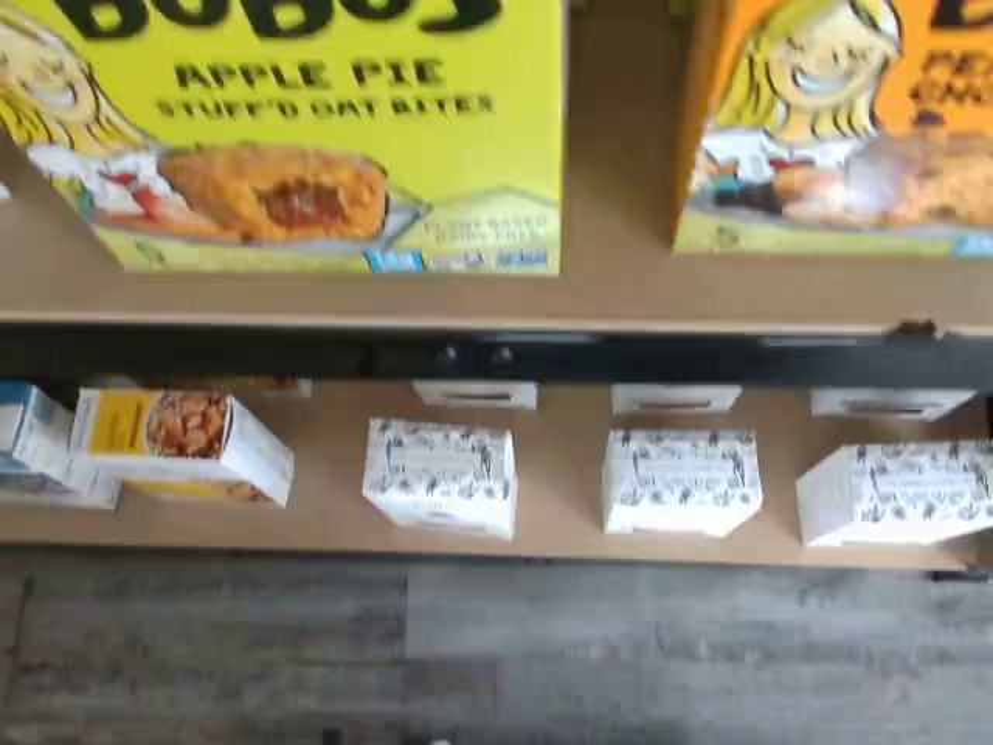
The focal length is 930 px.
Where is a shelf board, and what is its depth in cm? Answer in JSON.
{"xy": [560, 441], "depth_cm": 97.7}
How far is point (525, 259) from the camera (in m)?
0.316
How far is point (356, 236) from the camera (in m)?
0.303
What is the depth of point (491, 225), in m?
0.296
